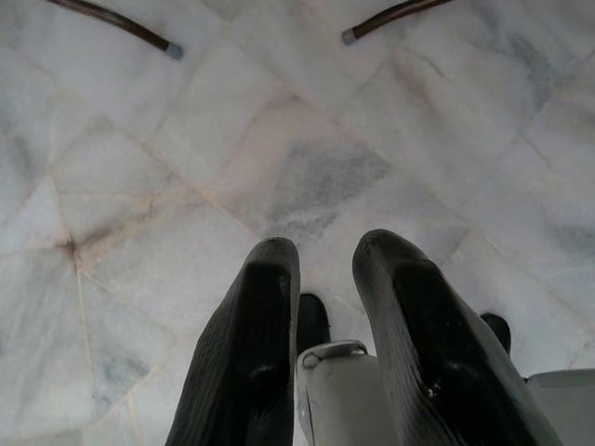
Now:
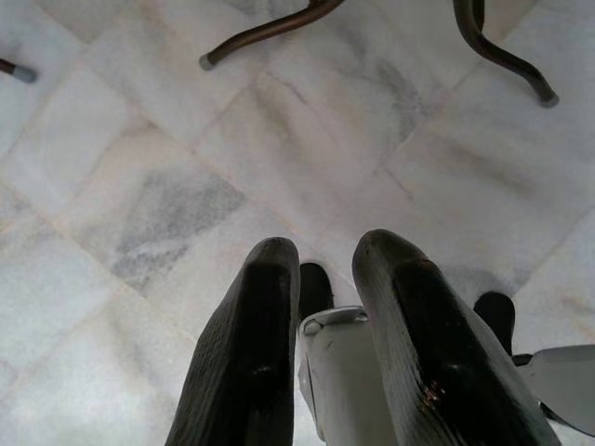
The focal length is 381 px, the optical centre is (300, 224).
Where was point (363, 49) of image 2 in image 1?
[495, 24]
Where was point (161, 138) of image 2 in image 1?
[305, 110]
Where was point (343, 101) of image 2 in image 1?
[479, 74]
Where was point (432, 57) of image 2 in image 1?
[564, 29]
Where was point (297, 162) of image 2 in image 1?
[439, 131]
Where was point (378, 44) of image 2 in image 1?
[510, 18]
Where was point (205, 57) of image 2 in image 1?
[351, 31]
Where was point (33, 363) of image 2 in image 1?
[189, 329]
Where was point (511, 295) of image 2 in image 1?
out of view
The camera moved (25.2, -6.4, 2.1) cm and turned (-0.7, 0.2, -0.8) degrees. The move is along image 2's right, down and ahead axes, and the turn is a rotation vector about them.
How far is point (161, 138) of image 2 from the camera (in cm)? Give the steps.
In image 1: (305, 110)
Lens distortion: small
Without the rotation = (305, 110) rotated by (0.7, -0.2, 0.8) degrees = (305, 105)
Shift in x = 305 - 161 = 144 px
Pixels from centre = 305 - 300 = 5 px
Depth = (focal length * move right - pixels from centre * move ahead) / shift = (381 * 25.2 - 5 * 2.1) / 144 = (9601.2 - 10.5) / 144 = 9590.7 / 144 = 66.6 cm
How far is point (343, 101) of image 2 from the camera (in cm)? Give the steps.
In image 1: (479, 74)
Lens distortion: small
Without the rotation = (479, 74) rotated by (0.7, -0.2, 0.8) degrees = (480, 71)
Shift in x = 480 - 343 = 137 px
Pixels from centre = 480 - 300 = 180 px
Depth = (focal length * move right - pixels from centre * move ahead) / shift = (381 * 25.2 - 180 * 2.1) / 137 = (9601.2 - 378) / 137 = 9223.2 / 137 = 67.3 cm
